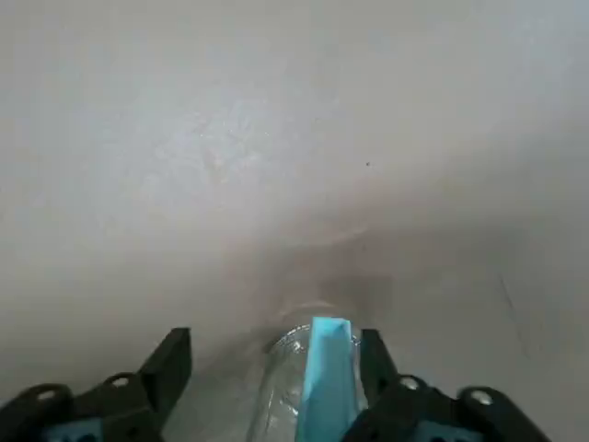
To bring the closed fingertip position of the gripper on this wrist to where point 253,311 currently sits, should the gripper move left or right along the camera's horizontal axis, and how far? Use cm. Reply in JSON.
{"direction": "left", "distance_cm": 2.3}

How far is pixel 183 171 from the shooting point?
9.92 inches

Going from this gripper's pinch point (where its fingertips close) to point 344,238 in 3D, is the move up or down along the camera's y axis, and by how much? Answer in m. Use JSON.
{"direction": "up", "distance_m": 0.042}

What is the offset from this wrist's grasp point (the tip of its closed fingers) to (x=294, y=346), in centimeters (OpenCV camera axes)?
(0.7, 3.7, 10.2)

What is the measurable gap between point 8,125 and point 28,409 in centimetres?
25.4

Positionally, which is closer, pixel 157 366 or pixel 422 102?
pixel 157 366

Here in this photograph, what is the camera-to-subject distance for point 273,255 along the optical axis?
0.827 ft

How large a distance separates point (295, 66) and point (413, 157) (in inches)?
3.88

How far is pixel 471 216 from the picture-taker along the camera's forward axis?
236mm

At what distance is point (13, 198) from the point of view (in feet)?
0.877

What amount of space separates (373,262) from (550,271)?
116 millimetres

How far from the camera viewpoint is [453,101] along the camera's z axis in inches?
9.00

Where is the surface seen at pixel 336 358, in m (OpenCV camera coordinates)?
(0.018, 0.059, 0.158)

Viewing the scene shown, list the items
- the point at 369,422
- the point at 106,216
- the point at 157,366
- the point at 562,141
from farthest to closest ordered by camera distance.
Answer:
the point at 106,216 → the point at 562,141 → the point at 157,366 → the point at 369,422

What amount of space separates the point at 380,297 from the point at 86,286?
22.0 centimetres

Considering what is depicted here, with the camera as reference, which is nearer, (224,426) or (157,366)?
(157,366)

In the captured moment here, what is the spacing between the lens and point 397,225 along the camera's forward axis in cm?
24.1

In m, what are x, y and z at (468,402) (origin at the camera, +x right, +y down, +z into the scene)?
(0.046, 0.047, 0.093)

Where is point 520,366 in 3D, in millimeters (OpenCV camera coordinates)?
(154, 97, 243)

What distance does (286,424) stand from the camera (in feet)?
0.873

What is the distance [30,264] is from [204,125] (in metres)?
0.174

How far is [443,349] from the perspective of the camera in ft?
0.812

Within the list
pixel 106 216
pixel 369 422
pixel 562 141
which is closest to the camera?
pixel 369 422

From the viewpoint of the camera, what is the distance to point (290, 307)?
25.5 cm

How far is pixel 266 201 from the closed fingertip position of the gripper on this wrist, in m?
0.115

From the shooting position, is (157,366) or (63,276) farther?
(63,276)

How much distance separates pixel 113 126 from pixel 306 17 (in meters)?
0.154
